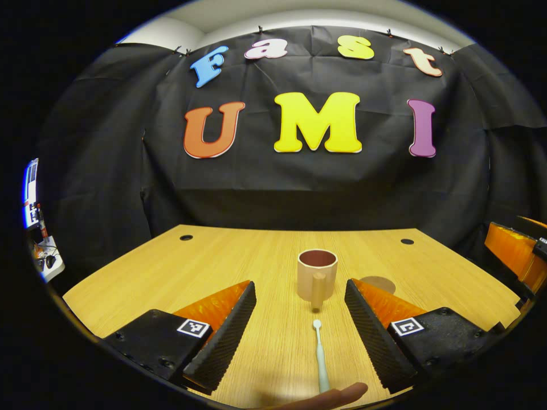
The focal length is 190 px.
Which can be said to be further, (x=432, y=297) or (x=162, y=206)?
(x=162, y=206)

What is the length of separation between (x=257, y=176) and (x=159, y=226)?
57.7cm

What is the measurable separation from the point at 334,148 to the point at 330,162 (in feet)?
0.195

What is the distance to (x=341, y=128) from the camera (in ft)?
1.954

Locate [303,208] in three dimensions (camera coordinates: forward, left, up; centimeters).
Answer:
(67.3, -11.4, -1.6)

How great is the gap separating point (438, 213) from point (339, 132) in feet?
1.904

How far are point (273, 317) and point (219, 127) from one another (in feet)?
2.486

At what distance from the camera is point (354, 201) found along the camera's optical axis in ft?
2.091

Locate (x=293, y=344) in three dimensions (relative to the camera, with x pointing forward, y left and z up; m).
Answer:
(0.194, -0.019, -0.234)

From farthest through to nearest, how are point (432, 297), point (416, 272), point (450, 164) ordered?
point (450, 164)
point (416, 272)
point (432, 297)

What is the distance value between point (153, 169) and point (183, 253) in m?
0.501

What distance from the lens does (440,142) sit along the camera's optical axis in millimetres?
478

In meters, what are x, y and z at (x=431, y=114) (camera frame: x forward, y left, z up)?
(0.455, -0.639, 0.457)

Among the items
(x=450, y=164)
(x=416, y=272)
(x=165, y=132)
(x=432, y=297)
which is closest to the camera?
(x=432, y=297)

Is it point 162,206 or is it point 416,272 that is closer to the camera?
point 416,272

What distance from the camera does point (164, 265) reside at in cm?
41.8

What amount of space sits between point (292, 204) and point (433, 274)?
1.775 ft

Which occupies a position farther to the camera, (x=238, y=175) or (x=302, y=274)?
(x=238, y=175)

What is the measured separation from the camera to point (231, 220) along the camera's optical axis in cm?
73.3

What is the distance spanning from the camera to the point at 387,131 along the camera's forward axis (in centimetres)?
55.1

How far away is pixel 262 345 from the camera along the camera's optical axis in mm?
193

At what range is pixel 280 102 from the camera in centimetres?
61.6

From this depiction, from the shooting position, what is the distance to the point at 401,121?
52.0 cm
